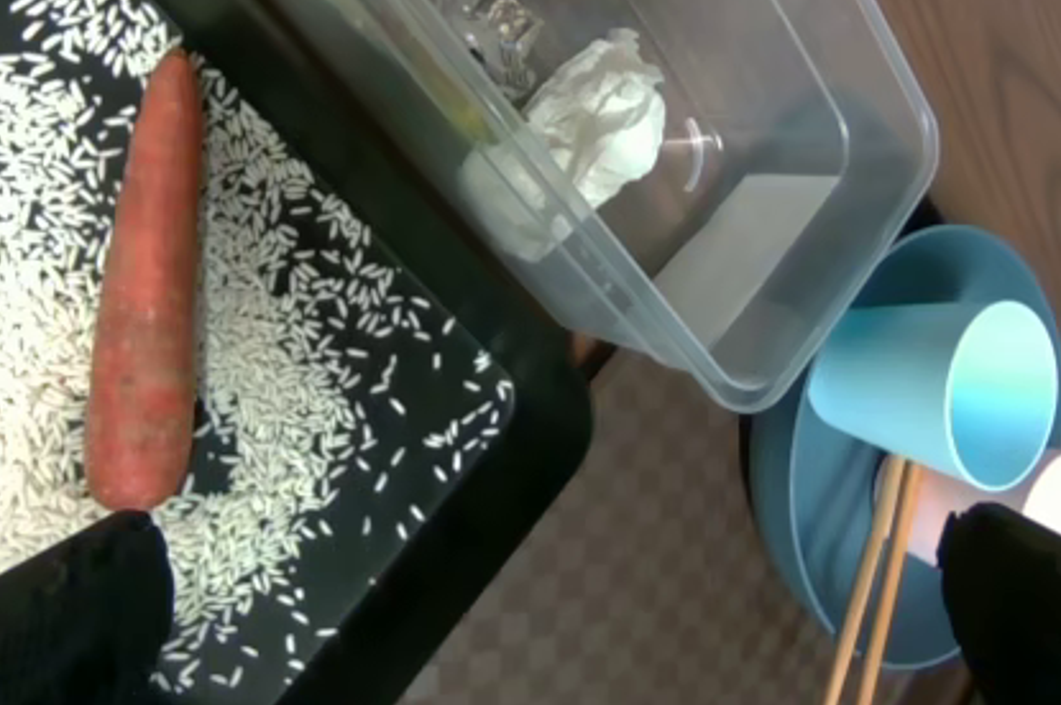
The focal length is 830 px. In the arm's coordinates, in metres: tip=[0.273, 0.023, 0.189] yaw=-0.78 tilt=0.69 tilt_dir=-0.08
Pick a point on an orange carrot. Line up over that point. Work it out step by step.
Orange carrot: pixel (144, 381)
Going straight down, the gripper lands at: (217, 343)
Error right in the image ≈ -0.023 m
Error up in the image ≈ -0.006 m
Image right, in the arm's axes = (cos(yaw), sin(yaw)) = (cos(-0.78), sin(-0.78)) = (0.711, -0.703)
Image up, in the arm's axes = (-sin(yaw), cos(yaw)) = (0.703, 0.711)
Move = error right × image right + error up × image up = -0.023 × (0.711, -0.703) + (-0.006) × (0.703, 0.711) = (-0.021, 0.012) m
Target = tip + move = (0.273, 0.023) + (-0.021, 0.012) = (0.252, 0.035) m
Length of the move = √((-0.021)² + 0.012²) = 0.024 m
Lined up to begin with (within 0.02 m)? 0.024 ≥ 0.02, so no
